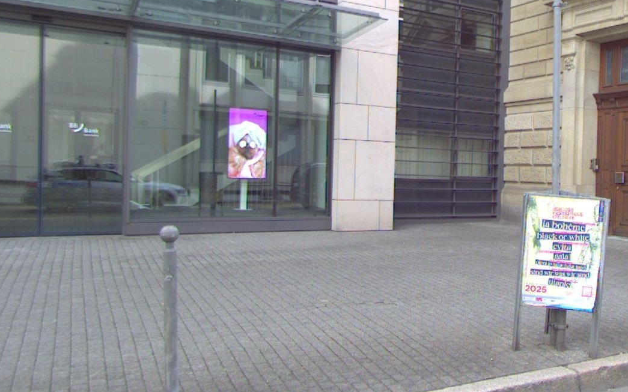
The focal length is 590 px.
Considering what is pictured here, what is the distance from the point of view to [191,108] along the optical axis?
3018 cm

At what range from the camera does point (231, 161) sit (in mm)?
31104

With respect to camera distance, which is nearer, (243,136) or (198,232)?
(198,232)

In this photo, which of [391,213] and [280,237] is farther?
[391,213]

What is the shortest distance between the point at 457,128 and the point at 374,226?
359 cm

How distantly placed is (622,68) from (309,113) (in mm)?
22147

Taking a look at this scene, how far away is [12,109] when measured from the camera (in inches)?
1027

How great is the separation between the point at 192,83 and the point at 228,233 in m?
21.2

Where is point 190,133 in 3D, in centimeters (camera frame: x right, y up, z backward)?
(-580, 293, -3016)

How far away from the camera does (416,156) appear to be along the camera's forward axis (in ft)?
44.5

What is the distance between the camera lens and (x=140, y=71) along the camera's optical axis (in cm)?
2973

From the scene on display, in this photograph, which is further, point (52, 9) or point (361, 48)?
point (361, 48)

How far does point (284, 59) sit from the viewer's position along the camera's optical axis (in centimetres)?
3181

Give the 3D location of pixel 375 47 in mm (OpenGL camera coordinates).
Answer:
(1219, 2792, -11512)

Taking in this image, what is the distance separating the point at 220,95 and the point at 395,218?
19923mm

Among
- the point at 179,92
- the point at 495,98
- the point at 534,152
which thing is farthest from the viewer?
the point at 179,92

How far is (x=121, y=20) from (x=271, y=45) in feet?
8.20

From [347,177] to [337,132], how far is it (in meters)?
0.86

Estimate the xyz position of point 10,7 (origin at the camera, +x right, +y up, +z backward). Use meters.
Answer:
(-4.45, 2.73, -9.75)

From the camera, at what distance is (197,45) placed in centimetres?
2992

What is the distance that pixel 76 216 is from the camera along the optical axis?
33.9 ft

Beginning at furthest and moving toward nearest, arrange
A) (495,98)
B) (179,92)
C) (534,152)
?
(179,92)
(495,98)
(534,152)

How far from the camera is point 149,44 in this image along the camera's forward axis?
29665 mm
